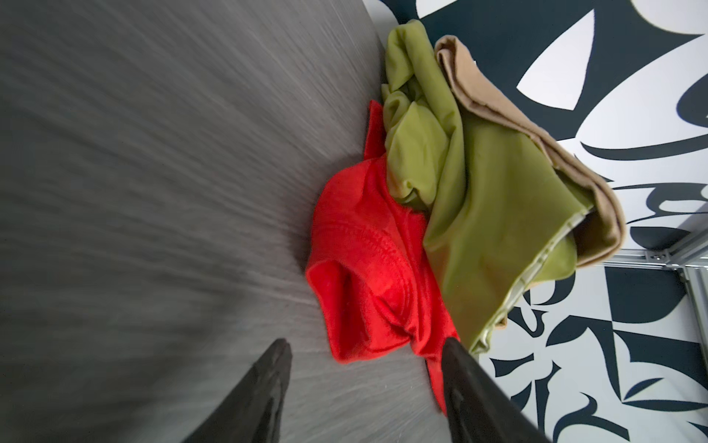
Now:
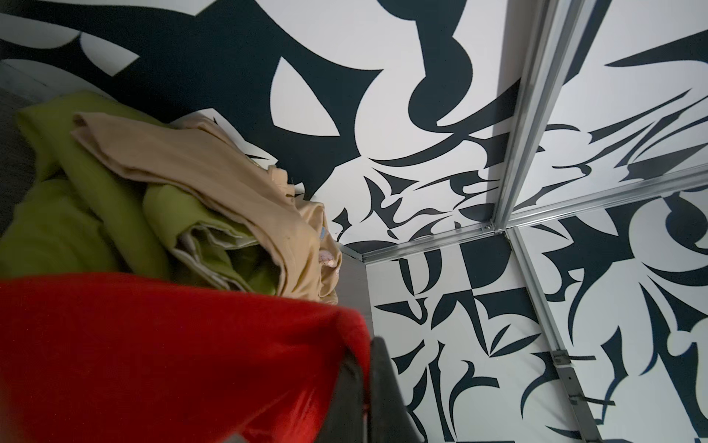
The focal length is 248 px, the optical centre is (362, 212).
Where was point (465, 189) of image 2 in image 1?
[663, 205]
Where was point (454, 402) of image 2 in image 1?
[561, 432]
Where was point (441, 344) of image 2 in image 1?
[556, 367]
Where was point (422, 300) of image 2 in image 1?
[539, 313]
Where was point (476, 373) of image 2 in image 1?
[598, 413]
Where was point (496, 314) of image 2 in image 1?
[643, 359]
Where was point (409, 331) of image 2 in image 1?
[516, 339]
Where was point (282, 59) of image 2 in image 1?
[590, 13]
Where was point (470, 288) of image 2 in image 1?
[610, 319]
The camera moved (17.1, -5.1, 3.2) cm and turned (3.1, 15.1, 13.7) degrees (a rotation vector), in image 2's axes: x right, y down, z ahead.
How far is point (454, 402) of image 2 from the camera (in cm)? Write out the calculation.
Same point in image 1: (561, 432)
Lens distortion: small, but non-square pixels can throw off triangulation
Estimated depth ≈ 64.4 cm
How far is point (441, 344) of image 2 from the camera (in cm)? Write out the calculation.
Same point in image 1: (556, 367)
Lens distortion: small, but non-square pixels can throw off triangulation
Estimated depth ≈ 69.6 cm
